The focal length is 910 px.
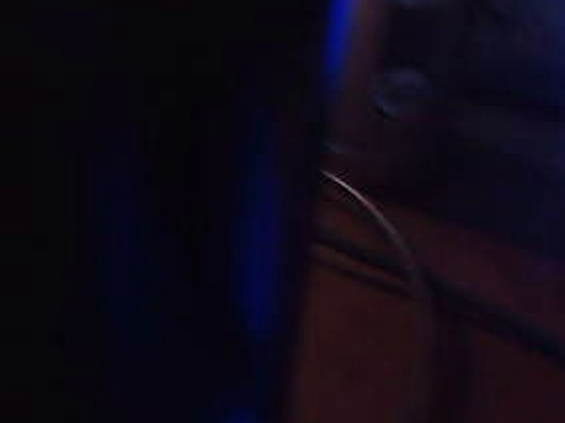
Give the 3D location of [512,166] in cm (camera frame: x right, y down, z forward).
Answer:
(9.3, -1.9, 38.6)

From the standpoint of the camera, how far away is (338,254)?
0.32 metres

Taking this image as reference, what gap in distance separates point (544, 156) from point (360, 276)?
0.414 ft

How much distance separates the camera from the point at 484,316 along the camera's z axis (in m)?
0.30

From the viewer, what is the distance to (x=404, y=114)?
0.34 metres

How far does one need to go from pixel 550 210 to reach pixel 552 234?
16 mm

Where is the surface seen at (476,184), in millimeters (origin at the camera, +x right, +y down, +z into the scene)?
(75, -11, 370)

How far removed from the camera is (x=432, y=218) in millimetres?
346

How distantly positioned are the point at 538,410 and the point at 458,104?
129 mm

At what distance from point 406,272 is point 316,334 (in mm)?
47

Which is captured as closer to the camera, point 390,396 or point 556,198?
point 390,396

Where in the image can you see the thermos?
(0, 162)

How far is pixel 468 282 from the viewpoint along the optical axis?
317mm

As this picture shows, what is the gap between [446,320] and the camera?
300 millimetres

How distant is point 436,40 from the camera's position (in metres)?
0.33

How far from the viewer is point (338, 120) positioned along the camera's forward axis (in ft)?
1.14
